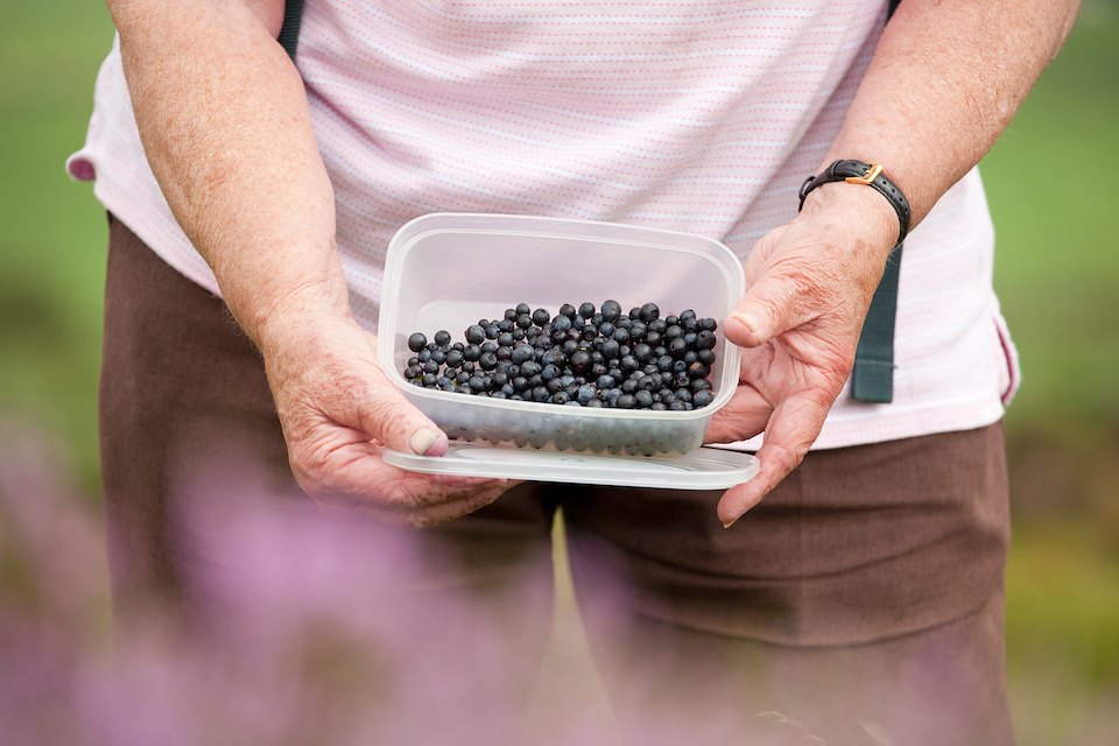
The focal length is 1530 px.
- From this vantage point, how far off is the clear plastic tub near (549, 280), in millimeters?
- 787 millimeters
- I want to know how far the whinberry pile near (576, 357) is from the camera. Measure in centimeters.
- 73.4 centimeters
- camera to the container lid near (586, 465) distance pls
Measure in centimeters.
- 67.2 centimeters
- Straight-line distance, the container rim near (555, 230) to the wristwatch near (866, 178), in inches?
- 6.0 inches
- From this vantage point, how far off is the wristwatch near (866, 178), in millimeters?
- 714 millimeters
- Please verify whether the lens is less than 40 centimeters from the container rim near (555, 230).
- no
